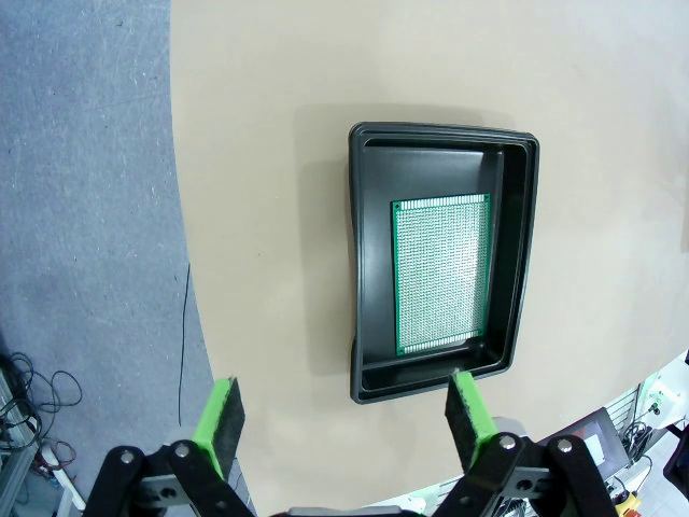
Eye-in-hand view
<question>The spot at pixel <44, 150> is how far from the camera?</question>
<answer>34.8 inches.</answer>
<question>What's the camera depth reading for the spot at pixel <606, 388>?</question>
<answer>16.4 inches.</answer>
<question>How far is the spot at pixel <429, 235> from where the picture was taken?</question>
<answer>10.8 inches.</answer>
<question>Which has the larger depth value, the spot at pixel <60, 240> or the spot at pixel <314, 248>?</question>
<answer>The spot at pixel <60, 240>.</answer>
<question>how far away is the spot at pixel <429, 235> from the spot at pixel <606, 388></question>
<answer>14.7 inches.</answer>
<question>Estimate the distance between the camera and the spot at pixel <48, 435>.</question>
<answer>43.8 inches.</answer>
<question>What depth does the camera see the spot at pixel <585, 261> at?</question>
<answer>13.1 inches.</answer>
